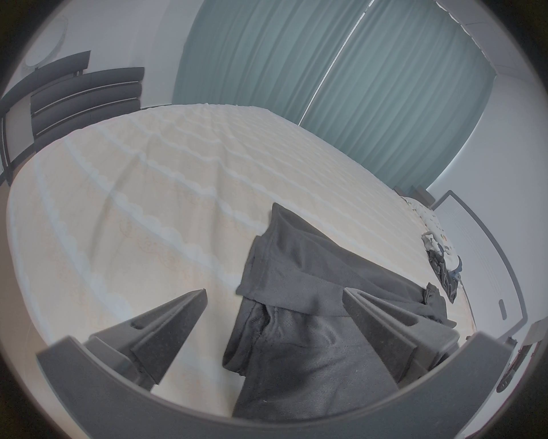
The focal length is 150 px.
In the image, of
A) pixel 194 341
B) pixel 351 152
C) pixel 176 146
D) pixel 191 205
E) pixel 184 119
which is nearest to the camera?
pixel 194 341

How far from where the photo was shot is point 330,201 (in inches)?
12.72

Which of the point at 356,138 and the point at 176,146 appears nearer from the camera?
the point at 176,146

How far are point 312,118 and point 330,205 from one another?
137.0cm

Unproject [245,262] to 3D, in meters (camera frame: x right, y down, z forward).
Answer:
(-0.029, 0.043, 0.146)

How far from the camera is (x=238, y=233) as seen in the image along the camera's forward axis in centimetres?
16.7

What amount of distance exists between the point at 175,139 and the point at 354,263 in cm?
39.5

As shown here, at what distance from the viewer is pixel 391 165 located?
4.256 feet

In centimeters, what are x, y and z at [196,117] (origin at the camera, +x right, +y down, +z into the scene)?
(-23.9, -31.6, 36.9)

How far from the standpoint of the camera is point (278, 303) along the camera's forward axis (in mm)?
114

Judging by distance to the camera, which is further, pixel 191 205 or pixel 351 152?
pixel 351 152

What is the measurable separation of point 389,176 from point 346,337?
187.2 centimetres

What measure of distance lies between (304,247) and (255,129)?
0.48m

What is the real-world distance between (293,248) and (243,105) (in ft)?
5.78

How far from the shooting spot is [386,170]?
1.35m

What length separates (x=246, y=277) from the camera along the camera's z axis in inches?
5.10

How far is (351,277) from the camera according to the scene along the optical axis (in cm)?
16.1

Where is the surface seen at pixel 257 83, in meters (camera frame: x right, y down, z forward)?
(-0.162, -1.369, 1.152)

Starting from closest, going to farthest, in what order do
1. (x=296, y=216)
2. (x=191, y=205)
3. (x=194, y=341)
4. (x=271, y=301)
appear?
(x=194, y=341), (x=271, y=301), (x=191, y=205), (x=296, y=216)

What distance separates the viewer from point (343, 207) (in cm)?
33.6

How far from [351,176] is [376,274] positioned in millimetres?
513

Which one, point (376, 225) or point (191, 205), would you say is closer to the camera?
point (191, 205)

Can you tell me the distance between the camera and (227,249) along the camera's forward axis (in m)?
0.15
